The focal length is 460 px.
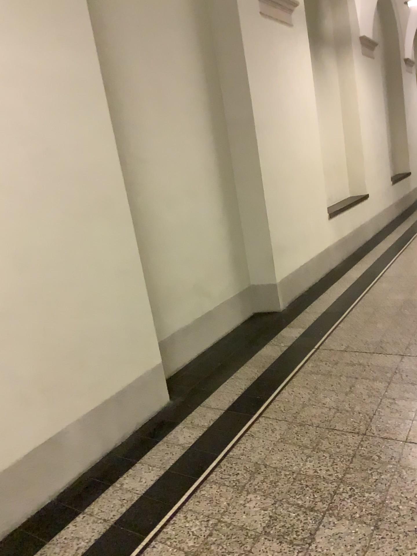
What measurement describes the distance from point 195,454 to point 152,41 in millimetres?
2890

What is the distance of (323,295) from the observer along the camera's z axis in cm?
484

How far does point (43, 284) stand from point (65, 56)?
122 centimetres

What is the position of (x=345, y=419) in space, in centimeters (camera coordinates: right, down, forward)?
(76, 82, 256)

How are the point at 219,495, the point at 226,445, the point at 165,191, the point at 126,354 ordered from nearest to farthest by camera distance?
the point at 219,495 < the point at 226,445 < the point at 126,354 < the point at 165,191

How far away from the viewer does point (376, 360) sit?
125 inches

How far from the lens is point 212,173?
416 cm

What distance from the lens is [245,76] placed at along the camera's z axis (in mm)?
4156

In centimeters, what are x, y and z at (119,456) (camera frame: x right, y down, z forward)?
(-49, 103, 259)

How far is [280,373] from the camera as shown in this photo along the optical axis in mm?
3271

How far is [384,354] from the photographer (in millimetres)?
3242

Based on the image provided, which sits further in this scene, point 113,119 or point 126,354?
point 113,119

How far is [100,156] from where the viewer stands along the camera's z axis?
2.67 m

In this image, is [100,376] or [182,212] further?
[182,212]

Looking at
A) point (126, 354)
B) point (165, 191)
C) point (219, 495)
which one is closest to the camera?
point (219, 495)

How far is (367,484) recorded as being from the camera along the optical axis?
2035mm

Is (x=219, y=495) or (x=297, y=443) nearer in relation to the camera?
(x=219, y=495)

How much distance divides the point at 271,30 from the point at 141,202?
2517 millimetres

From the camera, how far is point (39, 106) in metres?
2.31

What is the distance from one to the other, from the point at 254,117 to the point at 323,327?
2.00 m

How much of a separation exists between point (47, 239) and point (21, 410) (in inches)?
33.2

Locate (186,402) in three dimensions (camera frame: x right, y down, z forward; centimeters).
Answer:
(-14, 87, 309)

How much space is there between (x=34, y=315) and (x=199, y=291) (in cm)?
185
